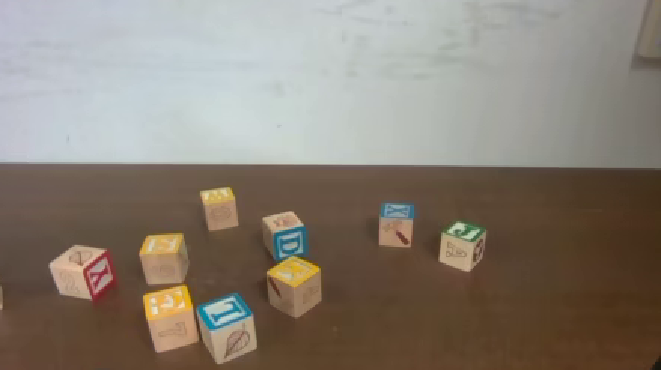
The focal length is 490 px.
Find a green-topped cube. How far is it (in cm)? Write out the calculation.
Pixel: (464, 236)
Edges: (457, 267), (468, 223)
Apparent size = sqrt((468 - 457)**2 + (267 - 223)**2) = 45 px
Actual size ~ 4.0 cm
Distance from the camera = focal length * actual size / apparent size = 490 * 4.0 / 45 = 43.6 cm
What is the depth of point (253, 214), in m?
0.511
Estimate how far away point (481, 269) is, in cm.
42.8
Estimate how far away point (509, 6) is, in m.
0.534
